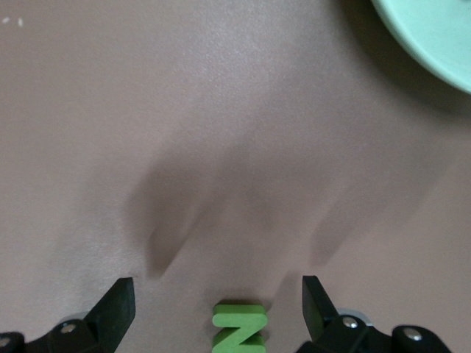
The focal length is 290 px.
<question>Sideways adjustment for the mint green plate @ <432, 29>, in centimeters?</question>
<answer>right 10.9 centimeters</answer>
